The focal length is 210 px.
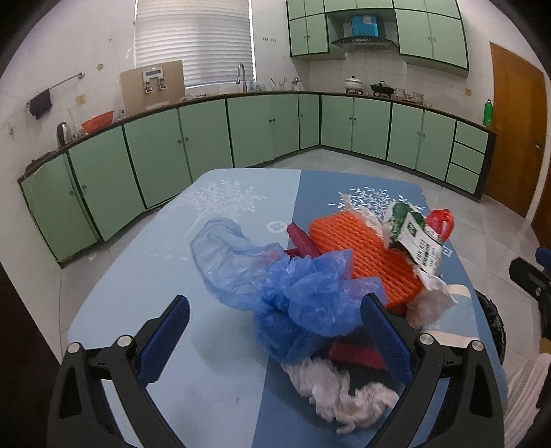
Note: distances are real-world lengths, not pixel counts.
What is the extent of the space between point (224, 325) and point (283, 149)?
2187 mm

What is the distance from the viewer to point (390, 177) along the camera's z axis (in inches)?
69.43

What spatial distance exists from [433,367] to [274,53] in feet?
10.081

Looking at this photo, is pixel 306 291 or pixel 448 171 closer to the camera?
pixel 306 291

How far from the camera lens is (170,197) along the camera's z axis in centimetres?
151.6

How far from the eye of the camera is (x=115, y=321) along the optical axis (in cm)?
19.7

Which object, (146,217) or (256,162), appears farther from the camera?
(256,162)

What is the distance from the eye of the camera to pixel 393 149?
1.873 metres

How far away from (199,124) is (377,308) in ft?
5.630

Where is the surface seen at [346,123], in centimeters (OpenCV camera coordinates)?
(83.4, -130.2, 213.5)

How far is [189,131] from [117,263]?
143.1cm

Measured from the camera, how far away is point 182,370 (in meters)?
0.160

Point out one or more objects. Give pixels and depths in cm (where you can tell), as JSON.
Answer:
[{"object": "orange foam net", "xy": [362, 248]}, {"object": "white tissue", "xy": [344, 389], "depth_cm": 12.4}, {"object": "red bar", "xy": [355, 352], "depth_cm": 13.8}, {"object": "crumpled blue plastic bag", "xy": [293, 286], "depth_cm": 13.3}, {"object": "blue tablecloth", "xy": [154, 276], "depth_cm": 26.2}]

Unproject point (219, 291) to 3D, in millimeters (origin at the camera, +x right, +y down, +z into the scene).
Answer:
(-43, 43, 152)

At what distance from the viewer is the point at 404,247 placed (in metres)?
0.155

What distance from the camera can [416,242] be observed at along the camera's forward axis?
167 millimetres

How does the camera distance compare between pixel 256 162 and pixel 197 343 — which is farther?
pixel 256 162

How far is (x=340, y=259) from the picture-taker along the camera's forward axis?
134 millimetres
